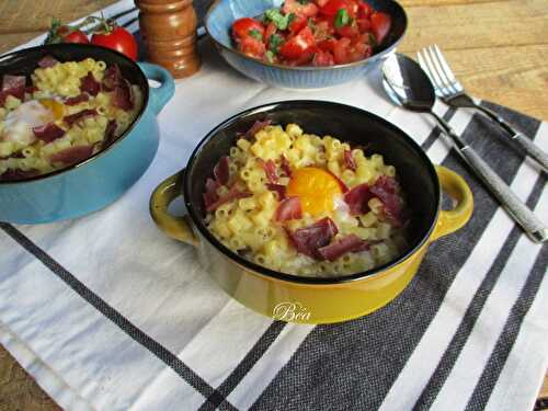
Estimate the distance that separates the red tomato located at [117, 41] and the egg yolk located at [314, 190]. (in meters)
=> 0.242 meters.
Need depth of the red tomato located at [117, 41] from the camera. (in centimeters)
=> 57.5 centimeters.
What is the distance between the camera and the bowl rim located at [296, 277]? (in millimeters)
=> 358 millimeters.
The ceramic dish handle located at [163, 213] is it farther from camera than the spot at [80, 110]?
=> No.
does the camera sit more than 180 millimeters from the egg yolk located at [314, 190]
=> Yes.
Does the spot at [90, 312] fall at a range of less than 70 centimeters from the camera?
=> Yes.
